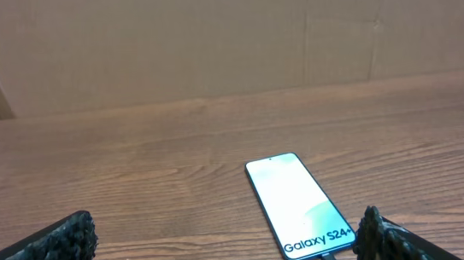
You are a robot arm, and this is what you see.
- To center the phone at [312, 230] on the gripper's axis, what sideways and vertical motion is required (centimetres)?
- Right 8.3 cm, down 14.4 cm.
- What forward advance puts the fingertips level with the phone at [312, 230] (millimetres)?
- 135 mm.
